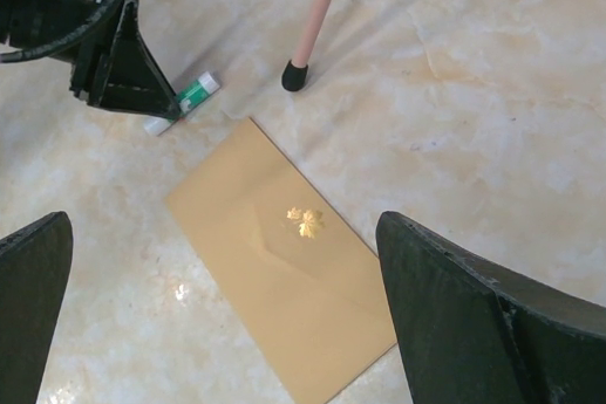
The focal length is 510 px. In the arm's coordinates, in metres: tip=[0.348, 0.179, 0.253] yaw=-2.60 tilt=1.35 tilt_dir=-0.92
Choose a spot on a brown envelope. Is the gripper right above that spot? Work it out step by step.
Brown envelope: at (298, 281)
Where the gripper would land: (379, 324)
Offset right in the image ≈ -0.057 m
Offset up in the image ≈ 0.034 m
Image right, in the arm's axes = (cos(yaw), sin(yaw)) = (cos(-2.60), sin(-2.60)) = (-0.857, -0.516)
Image up, in the arm's axes = (-sin(yaw), cos(yaw)) = (0.516, -0.857)
Move = offset right × image right + offset up × image up = -0.057 × (-0.857, -0.516) + 0.034 × (0.516, -0.857) = (0.066, 0.000) m
Target = tip + move = (0.348, 0.179) + (0.066, 0.000) = (0.414, 0.179) m
Distance to move = √(0.066² + 0.000²) = 0.066 m
Lined up (within 0.02 m)? 0.066 ≥ 0.02, so no
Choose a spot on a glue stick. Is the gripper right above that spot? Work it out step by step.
Glue stick: at (205, 86)
Where the gripper would land: (379, 324)
Offset right in the image ≈ -0.131 m
Offset up in the image ≈ 0.218 m
Image right, in the arm's axes = (cos(yaw), sin(yaw)) = (cos(-2.60), sin(-2.60)) = (-0.857, -0.516)
Image up, in the arm's axes = (-sin(yaw), cos(yaw)) = (0.516, -0.857)
Move = offset right × image right + offset up × image up = -0.131 × (-0.857, -0.516) + 0.218 × (0.516, -0.857) = (0.225, -0.119) m
Target = tip + move = (0.348, 0.179) + (0.225, -0.119) = (0.573, 0.060) m
Distance to move = √(0.225² + (-0.119)²) = 0.255 m
Lined up (within 0.02 m)? 0.255 ≥ 0.02, so no
